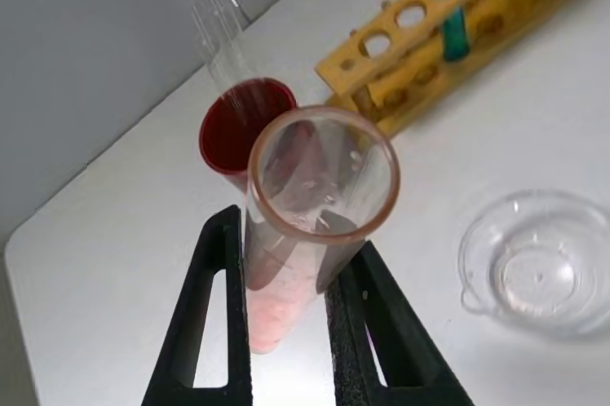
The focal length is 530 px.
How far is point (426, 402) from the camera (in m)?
0.08
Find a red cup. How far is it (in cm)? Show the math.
Position in the image: (256, 102)
Opposite edges: (214, 171), (270, 78)
Size in the image = √((270 − 214)² + (171 − 78)²) = 109 px
Physical size ≈ 8.1 cm
Distance = focal length × physical size / size in the image = 530 × 8.1 / 109 = 39.4 cm
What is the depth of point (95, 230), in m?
0.57
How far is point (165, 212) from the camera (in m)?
0.53
